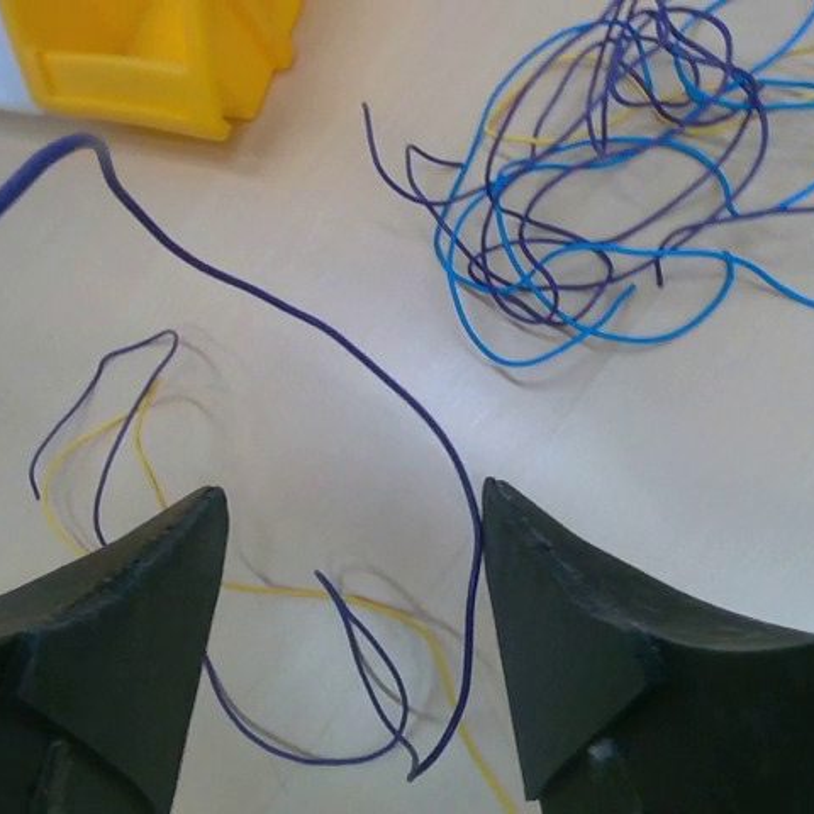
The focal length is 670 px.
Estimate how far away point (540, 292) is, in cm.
23.1
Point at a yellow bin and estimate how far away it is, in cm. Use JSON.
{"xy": [182, 66], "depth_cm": 27.5}
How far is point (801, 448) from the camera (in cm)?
20.5
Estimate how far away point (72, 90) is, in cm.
31.1
